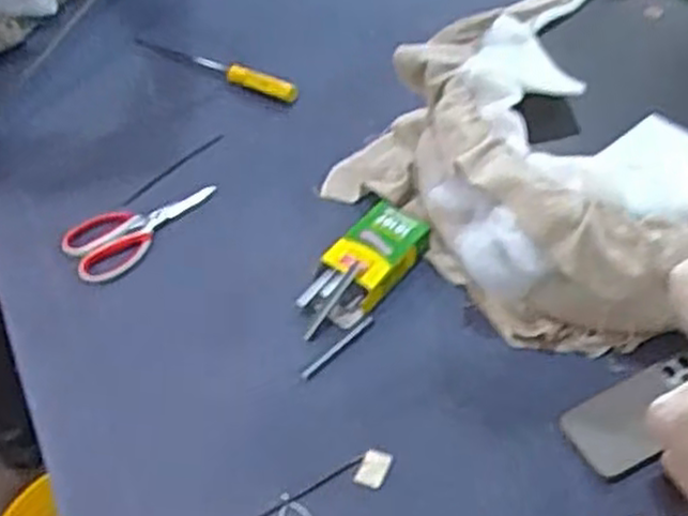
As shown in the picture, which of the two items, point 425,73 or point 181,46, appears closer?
point 425,73

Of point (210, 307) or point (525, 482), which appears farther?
point (210, 307)

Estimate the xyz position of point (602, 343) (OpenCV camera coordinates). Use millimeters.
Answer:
(270, 89, 825)

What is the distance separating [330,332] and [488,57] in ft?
1.161

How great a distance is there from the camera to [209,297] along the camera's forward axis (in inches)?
36.58

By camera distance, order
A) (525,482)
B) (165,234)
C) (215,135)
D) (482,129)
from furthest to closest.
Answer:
(215,135) > (165,234) > (482,129) > (525,482)

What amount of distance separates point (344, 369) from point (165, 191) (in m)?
0.371

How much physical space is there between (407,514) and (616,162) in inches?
15.76

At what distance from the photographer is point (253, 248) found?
0.981 m

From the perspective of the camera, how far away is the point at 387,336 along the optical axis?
87.7 centimetres

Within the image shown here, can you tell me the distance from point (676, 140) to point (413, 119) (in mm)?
356

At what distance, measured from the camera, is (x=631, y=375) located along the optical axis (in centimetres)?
79.6

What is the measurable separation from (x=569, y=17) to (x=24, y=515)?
1.104 metres

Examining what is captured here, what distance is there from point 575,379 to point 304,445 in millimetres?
284

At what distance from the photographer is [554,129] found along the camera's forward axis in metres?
0.837

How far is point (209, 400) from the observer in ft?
2.812

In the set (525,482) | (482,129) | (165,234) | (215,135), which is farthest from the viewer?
(215,135)

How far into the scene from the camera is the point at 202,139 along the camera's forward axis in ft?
3.737

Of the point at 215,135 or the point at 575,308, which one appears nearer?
the point at 575,308

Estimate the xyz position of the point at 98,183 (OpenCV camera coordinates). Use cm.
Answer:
(-32.4, -9.8, 107.7)

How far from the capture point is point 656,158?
0.793m

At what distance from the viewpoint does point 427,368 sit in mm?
847

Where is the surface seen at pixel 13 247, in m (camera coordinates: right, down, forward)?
(-0.408, -0.013, 1.009)
